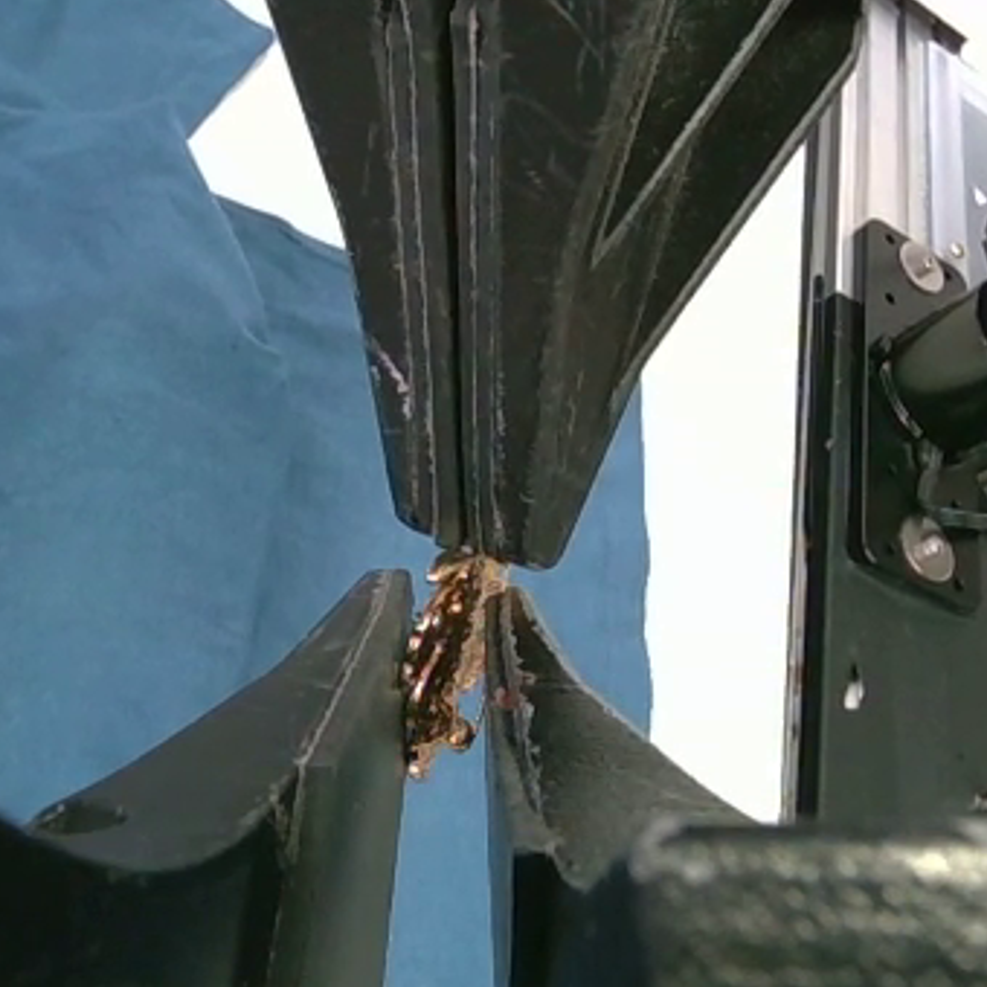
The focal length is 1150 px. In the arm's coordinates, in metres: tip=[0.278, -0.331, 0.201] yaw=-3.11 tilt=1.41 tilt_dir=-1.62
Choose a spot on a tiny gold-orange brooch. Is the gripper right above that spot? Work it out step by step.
Tiny gold-orange brooch: pixel (445, 654)
Spot straight below the gripper: (443, 608)
Offset right in the picture: about -0.004 m
Offset up in the picture: about -0.011 m
Picture right, in the arm's axes = (cos(yaw), sin(yaw)) = (cos(-3.11), sin(-3.11)) = (-1.000, -0.032)
Picture up, in the arm's axes = (-sin(yaw), cos(yaw)) = (0.032, -1.000)
Move = offset right * picture right + offset up * picture up = -0.004 * (-1.000, -0.032) + (-0.011) * (0.032, -1.000) = (0.004, 0.011) m
Goal = tip + move = (0.278, -0.331) + (0.004, 0.011) = (0.282, -0.320) m
Distance to move = sqrt(0.004^2 + 0.011^2) = 0.012 m
Lined up (within 0.02 m)? 0.012 < 0.02, so yes
